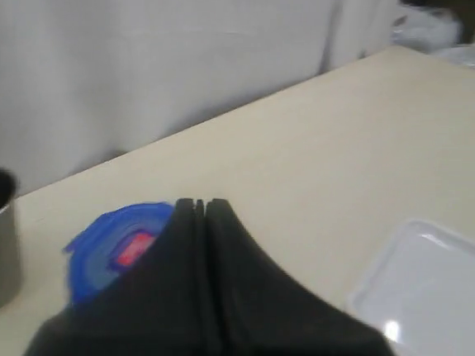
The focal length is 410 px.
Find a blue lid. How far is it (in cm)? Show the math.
Location: (106, 249)
Opposite edges: (68, 282), (161, 202)
Apparent span = sqrt((161 - 68)^2 + (282 - 202)^2) = 123 px
Physical span ≈ 8.0 cm
Depth = focal length * physical span / apparent span = 410 * 8.0 / 123 = 26.7 cm
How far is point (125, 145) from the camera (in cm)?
63.0
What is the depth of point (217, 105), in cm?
73.0
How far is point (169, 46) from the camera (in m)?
0.605
